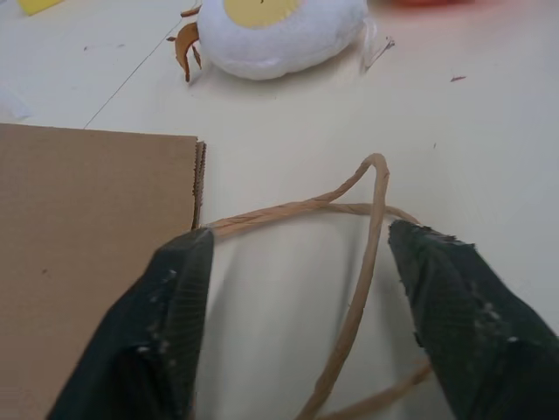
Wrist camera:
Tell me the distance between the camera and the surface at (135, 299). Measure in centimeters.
Somewhere near 6.5 centimetres.
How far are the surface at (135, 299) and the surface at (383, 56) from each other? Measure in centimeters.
Roughly 19.7 centimetres in a straight line.
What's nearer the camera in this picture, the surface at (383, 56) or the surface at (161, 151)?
Pretty sure it's the surface at (161, 151).
